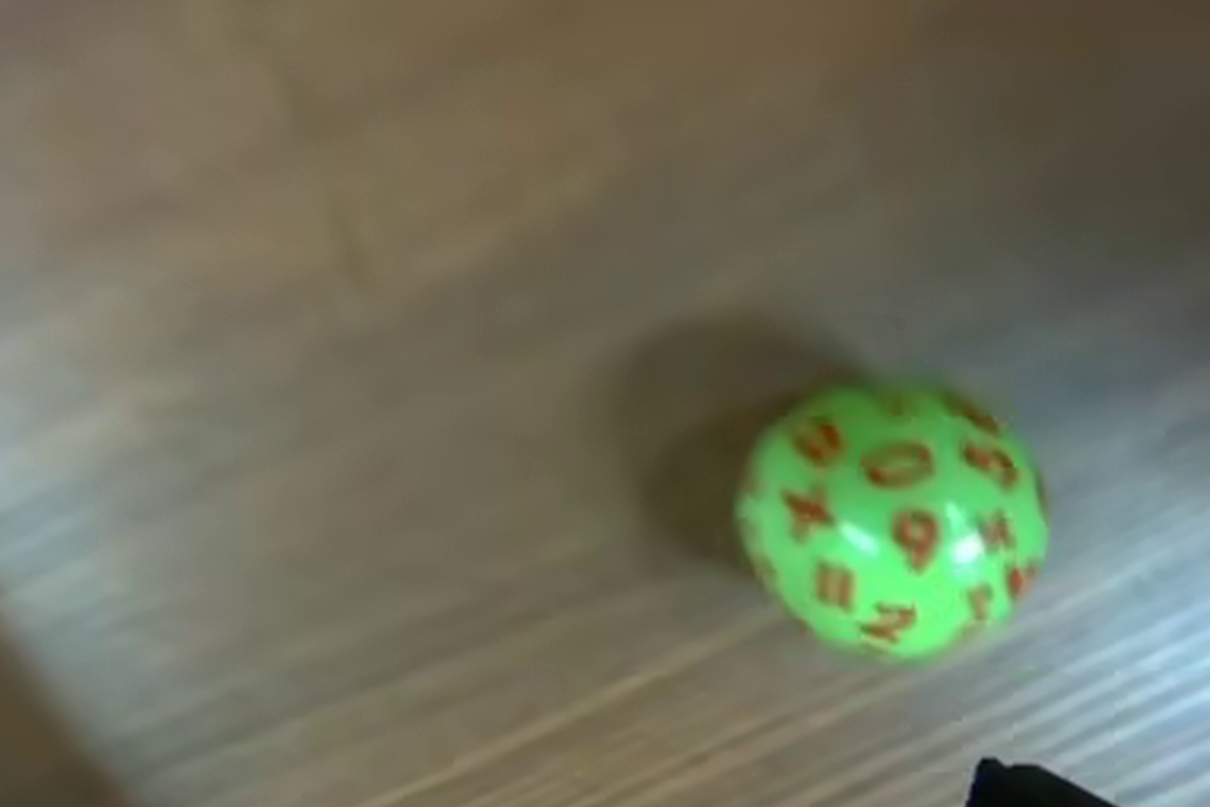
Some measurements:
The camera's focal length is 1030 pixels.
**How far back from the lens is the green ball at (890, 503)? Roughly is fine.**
22cm

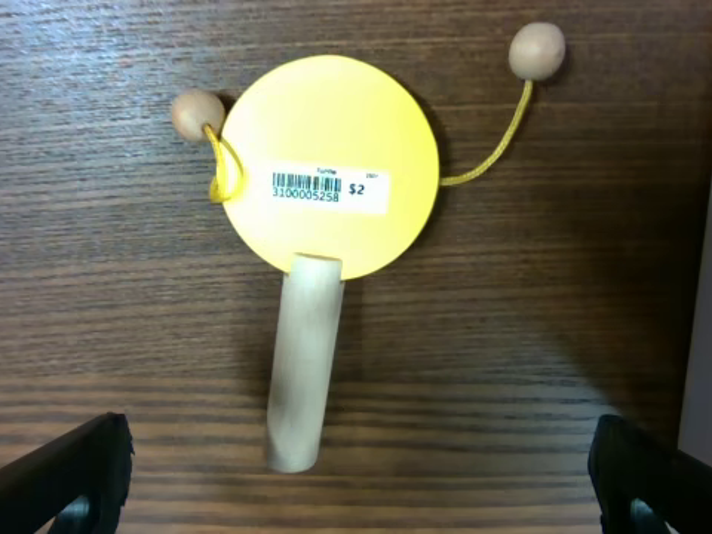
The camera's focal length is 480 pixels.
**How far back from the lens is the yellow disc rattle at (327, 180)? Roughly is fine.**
11cm

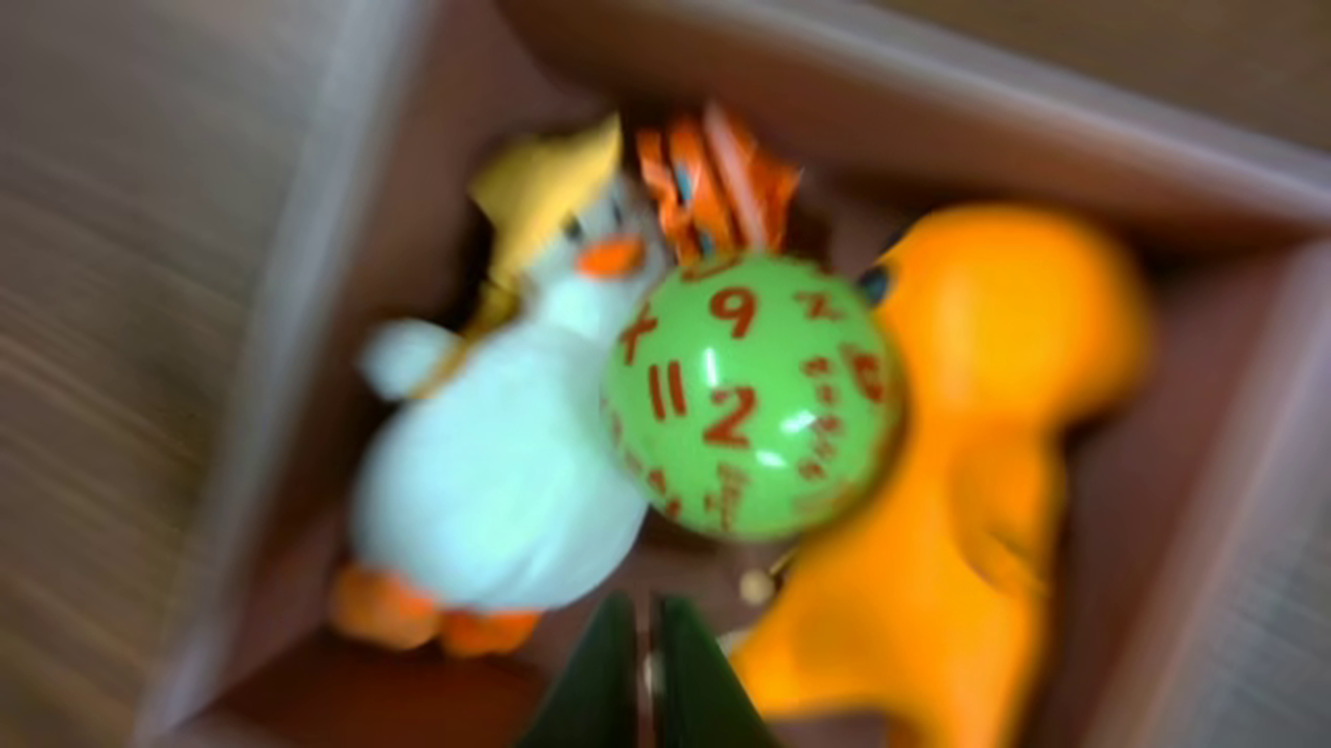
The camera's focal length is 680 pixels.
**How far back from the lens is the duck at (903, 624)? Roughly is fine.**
14cm

